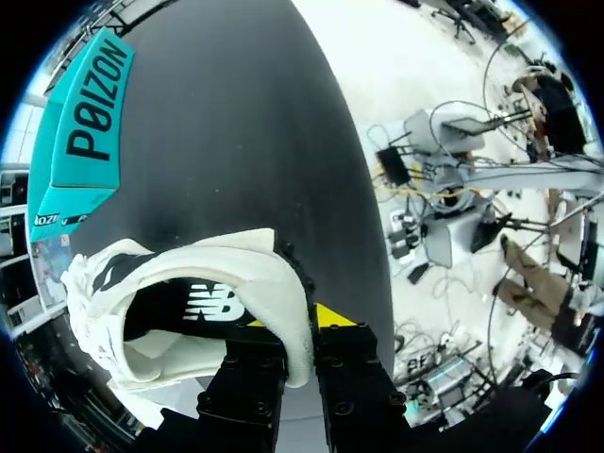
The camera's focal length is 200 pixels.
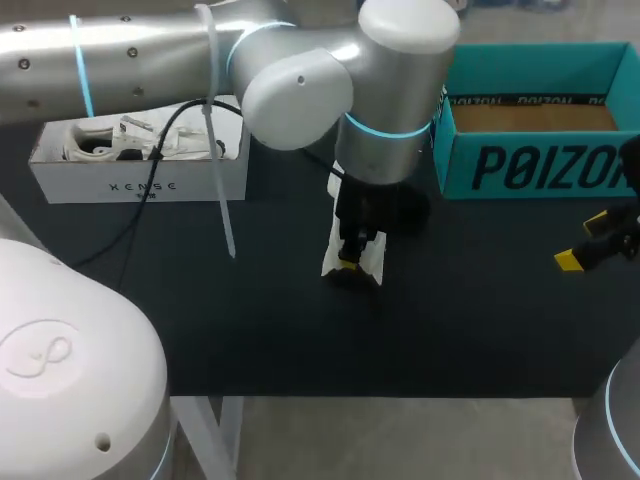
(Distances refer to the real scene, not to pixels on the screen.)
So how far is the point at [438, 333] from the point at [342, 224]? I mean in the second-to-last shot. 157cm
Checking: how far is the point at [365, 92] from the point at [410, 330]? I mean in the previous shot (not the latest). 160cm
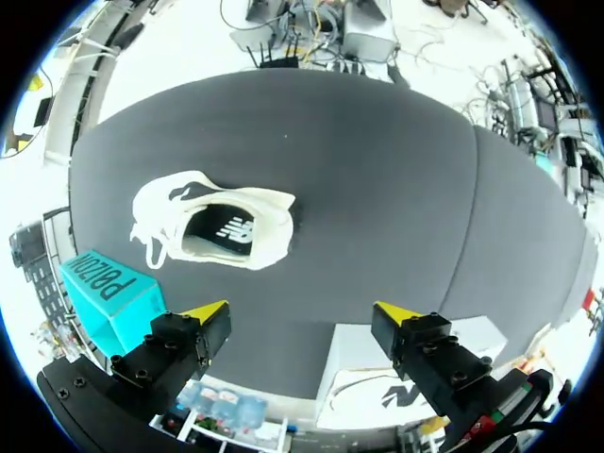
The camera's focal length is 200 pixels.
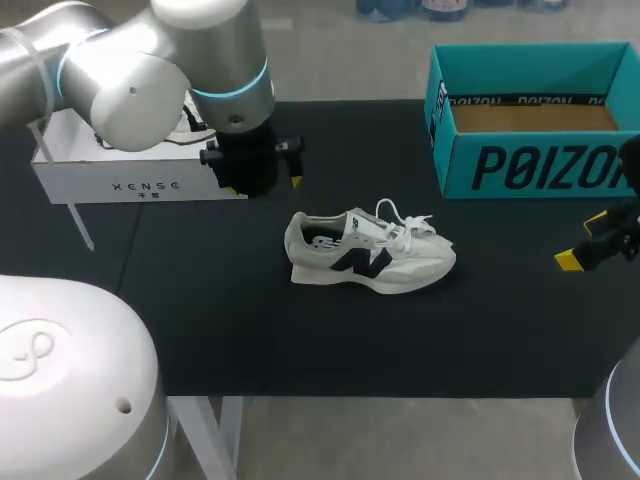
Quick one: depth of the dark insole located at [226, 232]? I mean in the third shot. 24cm
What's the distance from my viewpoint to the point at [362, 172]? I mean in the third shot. 25cm
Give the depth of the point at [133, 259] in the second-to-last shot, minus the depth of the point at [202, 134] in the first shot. 11cm
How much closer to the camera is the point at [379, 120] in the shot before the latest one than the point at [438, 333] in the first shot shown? 91cm
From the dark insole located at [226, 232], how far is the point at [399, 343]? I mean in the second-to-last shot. 23cm
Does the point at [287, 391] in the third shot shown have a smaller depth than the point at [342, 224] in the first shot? nope
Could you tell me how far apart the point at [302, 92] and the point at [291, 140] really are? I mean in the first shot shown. 8cm
